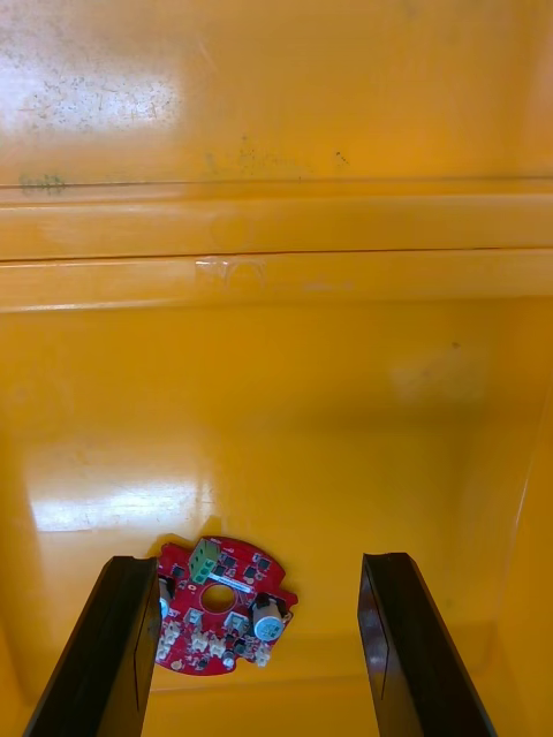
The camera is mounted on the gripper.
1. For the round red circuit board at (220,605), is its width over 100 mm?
no
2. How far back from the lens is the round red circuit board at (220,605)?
258 mm
